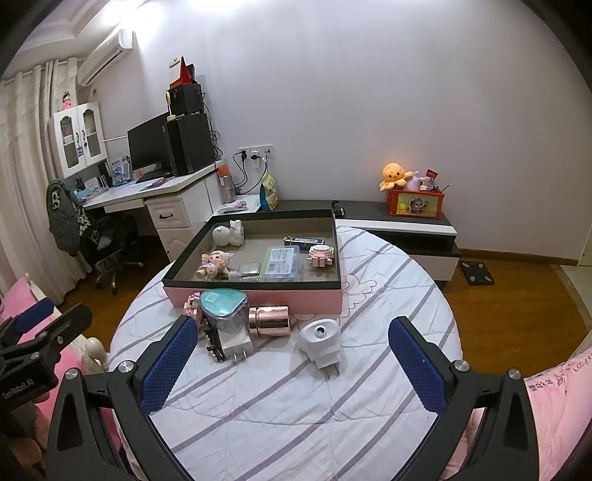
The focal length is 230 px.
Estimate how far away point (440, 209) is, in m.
1.104
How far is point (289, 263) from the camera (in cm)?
36.1
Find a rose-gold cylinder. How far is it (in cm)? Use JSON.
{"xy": [266, 319], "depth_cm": 27.4}
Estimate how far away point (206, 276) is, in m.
0.373
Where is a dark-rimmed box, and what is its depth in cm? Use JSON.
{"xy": [317, 293], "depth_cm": 29.4}
